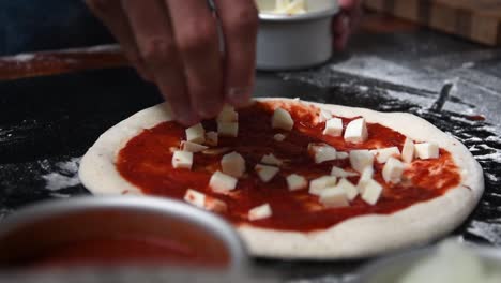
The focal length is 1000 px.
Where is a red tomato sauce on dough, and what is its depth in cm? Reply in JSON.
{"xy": [295, 157], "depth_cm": 70.6}
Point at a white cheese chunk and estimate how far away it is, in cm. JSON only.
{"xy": [334, 197], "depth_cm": 63.2}
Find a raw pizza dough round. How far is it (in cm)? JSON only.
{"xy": [339, 234], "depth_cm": 60.3}
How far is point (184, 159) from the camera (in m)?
0.676
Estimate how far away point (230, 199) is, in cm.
64.0
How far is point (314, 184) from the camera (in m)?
0.648
